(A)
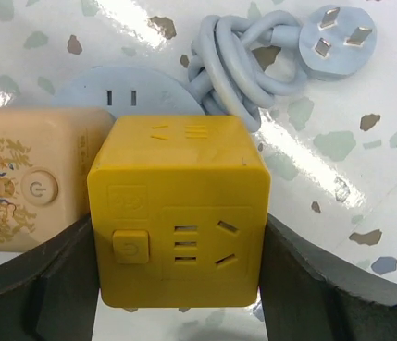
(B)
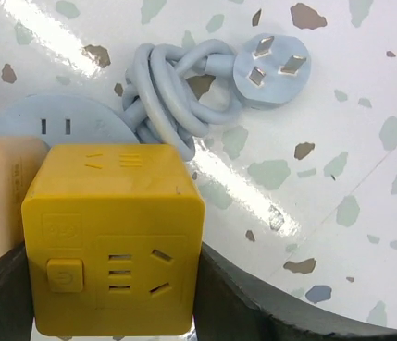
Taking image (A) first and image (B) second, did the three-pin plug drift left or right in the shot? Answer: Left
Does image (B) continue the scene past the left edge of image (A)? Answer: No
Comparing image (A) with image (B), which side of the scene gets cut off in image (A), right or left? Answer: Right
